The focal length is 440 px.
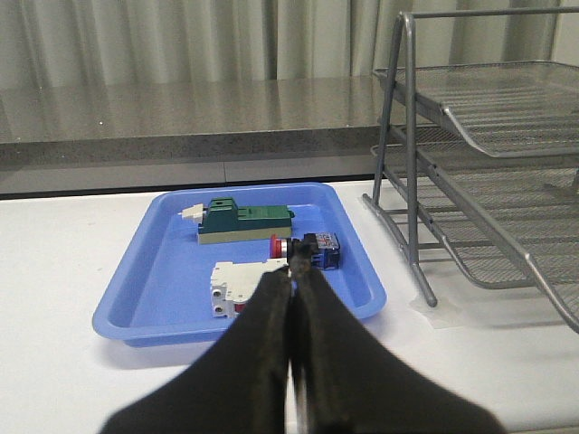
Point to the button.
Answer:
(305, 250)

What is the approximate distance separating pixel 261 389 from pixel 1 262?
23.48 inches

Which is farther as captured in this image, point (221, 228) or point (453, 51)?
point (453, 51)

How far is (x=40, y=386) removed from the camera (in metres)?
0.36

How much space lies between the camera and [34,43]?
4.135 feet

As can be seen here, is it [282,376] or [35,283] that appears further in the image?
[35,283]

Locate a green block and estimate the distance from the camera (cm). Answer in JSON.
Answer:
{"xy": [246, 221], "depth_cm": 56.1}

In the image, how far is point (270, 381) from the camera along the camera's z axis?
0.07 meters

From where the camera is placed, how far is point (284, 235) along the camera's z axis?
57.4 centimetres

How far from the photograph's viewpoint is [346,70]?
4.346 ft

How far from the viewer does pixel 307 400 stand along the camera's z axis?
0.08m

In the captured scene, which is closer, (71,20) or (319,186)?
(319,186)

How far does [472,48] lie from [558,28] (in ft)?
0.79

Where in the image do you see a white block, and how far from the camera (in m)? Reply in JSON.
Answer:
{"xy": [242, 287], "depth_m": 0.409}

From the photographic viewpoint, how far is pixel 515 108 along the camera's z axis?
0.54 m

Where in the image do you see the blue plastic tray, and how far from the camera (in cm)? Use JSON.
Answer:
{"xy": [164, 272], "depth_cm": 50.6}

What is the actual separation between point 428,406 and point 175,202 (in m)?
0.62

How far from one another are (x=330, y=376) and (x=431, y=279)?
441 mm

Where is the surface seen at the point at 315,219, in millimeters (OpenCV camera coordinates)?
(35, 31, 626)

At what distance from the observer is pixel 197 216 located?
1.817ft

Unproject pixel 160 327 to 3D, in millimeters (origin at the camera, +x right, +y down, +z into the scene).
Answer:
(-110, 111, 378)
